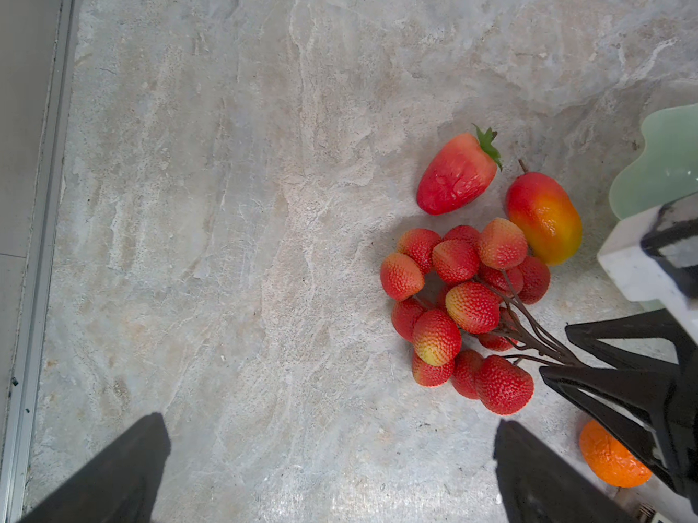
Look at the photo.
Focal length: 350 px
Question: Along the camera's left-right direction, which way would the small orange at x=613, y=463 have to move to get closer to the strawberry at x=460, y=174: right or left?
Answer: left

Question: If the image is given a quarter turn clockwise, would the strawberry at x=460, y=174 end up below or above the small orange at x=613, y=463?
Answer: above

